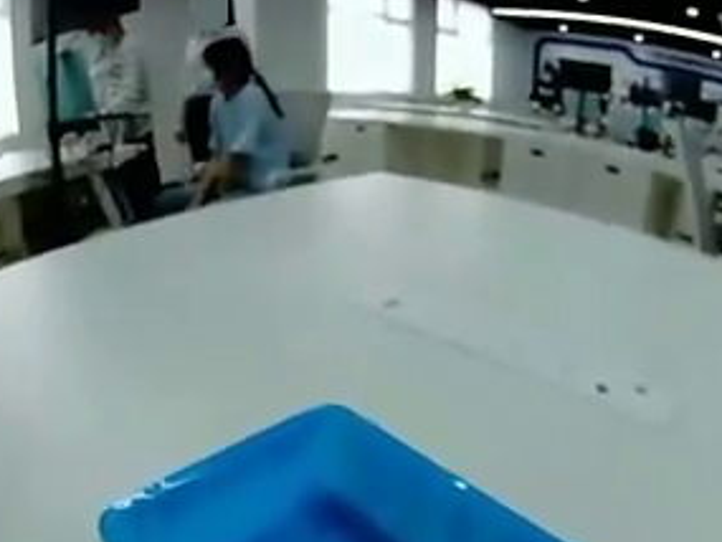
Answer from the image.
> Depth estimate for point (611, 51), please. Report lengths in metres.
Around 5.26 m
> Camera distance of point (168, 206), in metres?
Around 2.22 m
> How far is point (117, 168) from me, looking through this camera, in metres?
Around 2.18 m
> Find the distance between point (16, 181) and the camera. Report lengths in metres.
Around 1.68 m
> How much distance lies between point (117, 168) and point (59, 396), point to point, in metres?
Around 2.11 m
